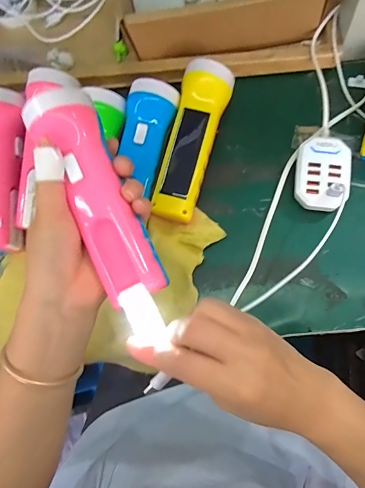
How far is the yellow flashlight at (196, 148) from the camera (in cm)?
37.6
